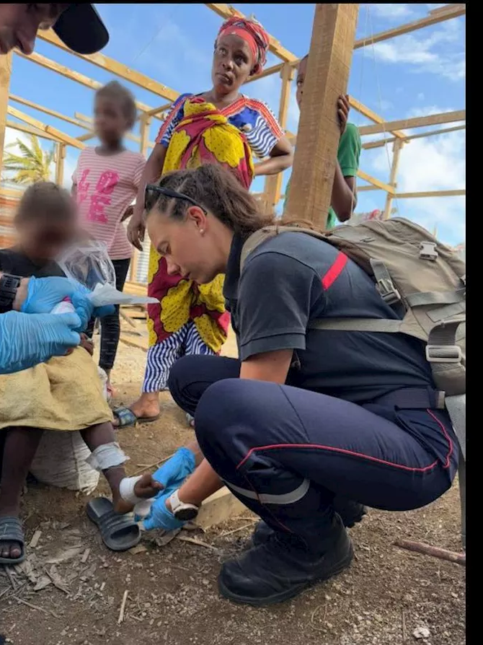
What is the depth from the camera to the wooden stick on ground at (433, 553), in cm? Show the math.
Edges: (393, 542), (465, 562)
Real span across the view ≈ 24.0 cm
Span in the image = √((465 - 393)² + (562 - 542)²) = 75 px
Focal length ≈ 510 px
Distance from the camera = focal length · real span / span in the image = 510 · 24.0 / 75 = 163.2 cm
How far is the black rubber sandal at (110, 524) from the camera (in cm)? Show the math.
Edges: (99, 497), (129, 549)
Real span across the view ≈ 18.8 cm
Span in the image = √((129 - 99)² + (549 - 497)²) = 60 px
Distance from the camera = focal length · real span / span in the image = 510 · 18.8 / 60 = 159.8 cm
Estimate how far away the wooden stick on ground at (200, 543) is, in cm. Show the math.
Edges: (179, 536), (217, 548)
Real span across the view ≈ 12.9 cm
Span in the image = √((217 - 179)² + (548 - 536)²) = 40 px
Distance from the camera = focal length · real span / span in the image = 510 · 12.9 / 40 = 164.5 cm
